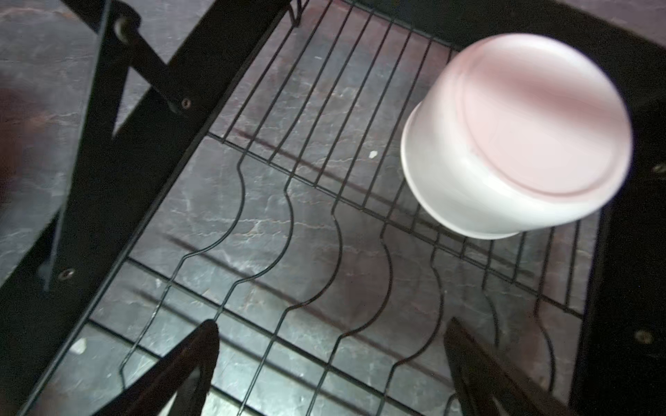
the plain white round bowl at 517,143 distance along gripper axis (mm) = 51
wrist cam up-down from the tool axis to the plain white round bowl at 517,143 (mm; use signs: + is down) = -60
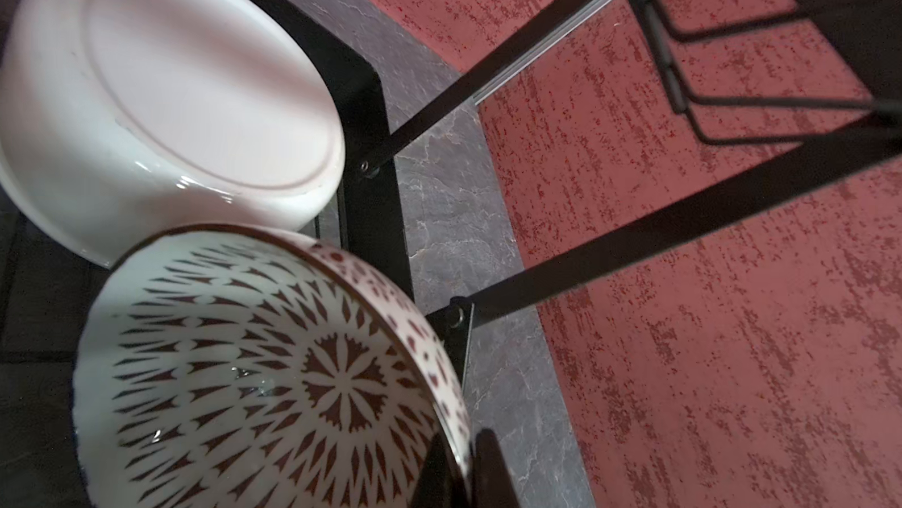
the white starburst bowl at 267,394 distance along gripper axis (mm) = 35
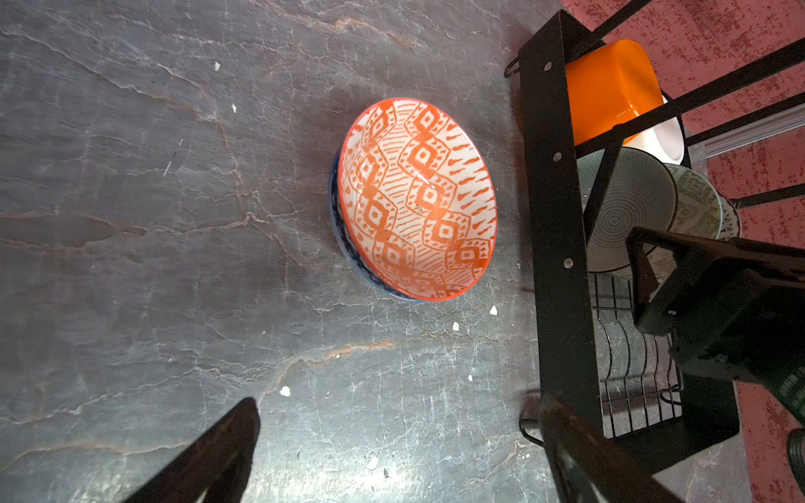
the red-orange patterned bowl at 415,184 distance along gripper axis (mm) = 157
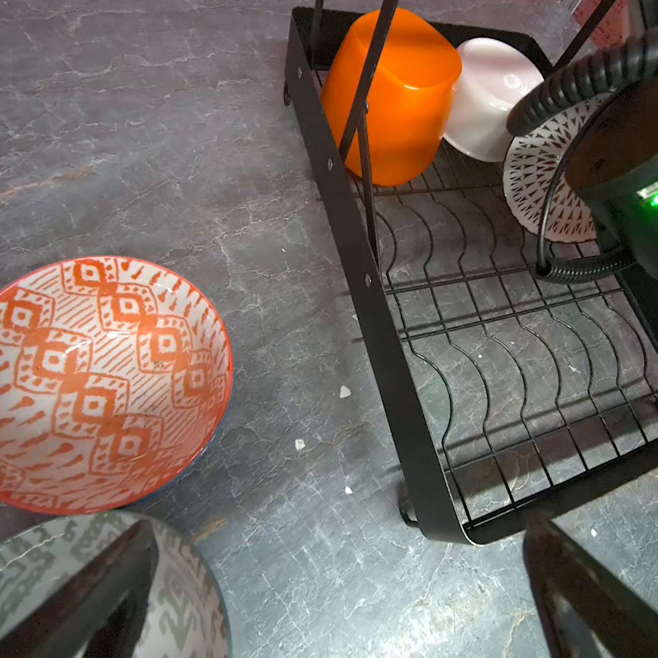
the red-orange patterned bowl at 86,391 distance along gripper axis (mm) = 113
